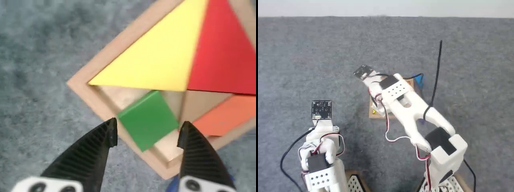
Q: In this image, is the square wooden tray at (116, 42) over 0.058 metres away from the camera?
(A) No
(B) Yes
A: (B)
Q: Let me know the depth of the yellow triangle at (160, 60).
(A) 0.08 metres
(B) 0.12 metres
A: (B)
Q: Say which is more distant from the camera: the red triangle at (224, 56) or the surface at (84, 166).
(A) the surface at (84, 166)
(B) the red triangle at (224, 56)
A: (B)
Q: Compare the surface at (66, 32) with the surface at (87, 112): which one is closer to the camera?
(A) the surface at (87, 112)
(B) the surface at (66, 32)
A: (B)
